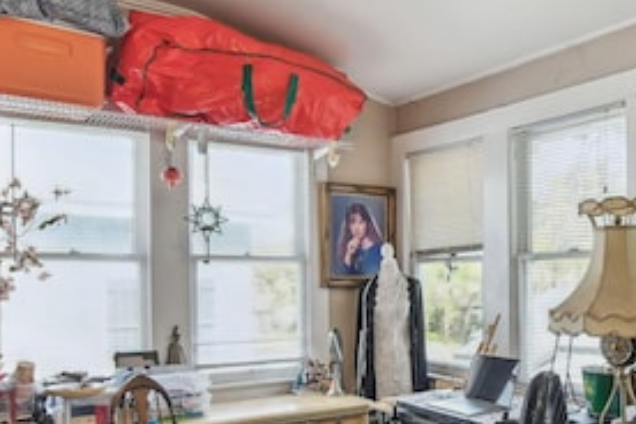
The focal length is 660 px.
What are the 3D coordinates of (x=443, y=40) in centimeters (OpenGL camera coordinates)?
(66, 86, -342)

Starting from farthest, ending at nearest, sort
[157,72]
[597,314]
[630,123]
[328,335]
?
[328,335]
[157,72]
[630,123]
[597,314]

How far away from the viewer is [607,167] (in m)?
2.91

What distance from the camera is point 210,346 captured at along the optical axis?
3.68 metres

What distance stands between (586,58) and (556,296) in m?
1.14

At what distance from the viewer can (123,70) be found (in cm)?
326

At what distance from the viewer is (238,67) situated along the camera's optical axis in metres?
3.42

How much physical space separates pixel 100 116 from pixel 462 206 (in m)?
1.92

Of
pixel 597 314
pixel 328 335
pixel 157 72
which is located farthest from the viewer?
pixel 328 335

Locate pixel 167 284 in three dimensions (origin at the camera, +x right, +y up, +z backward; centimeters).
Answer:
(-76, -39, -357)

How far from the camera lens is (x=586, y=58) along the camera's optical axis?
9.97 ft

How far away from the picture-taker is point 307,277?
396 cm

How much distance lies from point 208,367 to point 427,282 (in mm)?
1377

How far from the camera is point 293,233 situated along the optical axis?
400cm

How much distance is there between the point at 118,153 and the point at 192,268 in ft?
2.23

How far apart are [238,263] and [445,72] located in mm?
1580

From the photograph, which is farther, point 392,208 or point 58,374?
point 392,208

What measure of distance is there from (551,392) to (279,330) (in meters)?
1.98

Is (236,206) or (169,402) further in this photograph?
(236,206)

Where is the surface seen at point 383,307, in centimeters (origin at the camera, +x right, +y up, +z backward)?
(40, -57, -384)

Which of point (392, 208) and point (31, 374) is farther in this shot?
point (392, 208)

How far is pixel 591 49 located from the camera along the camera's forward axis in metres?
3.02

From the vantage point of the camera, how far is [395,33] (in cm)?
348
